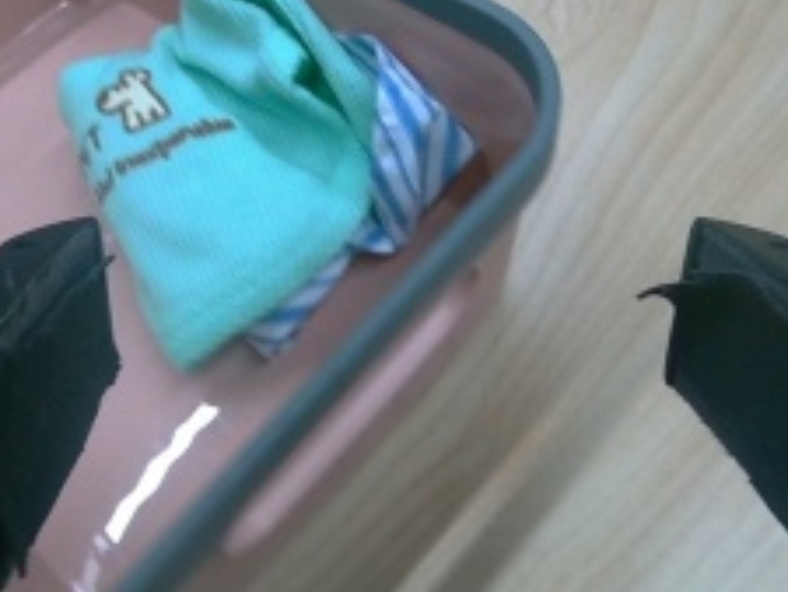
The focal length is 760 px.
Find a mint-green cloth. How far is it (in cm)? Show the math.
Location: (218, 120)
Edge pixels: (117, 233), (338, 44)
Size in the image = sqrt((338 - 117)^2 + (233 - 44)^2) = 291 px
Real size ≈ 9.1 cm
Distance from the camera = focal length * real size / size in the image = 760 * 9.1 / 291 = 23.8 cm
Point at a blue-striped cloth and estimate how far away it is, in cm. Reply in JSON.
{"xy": [422, 141], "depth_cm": 23.0}
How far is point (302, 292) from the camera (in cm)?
23.1
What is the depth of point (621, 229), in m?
0.26
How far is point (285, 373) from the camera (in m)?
0.25
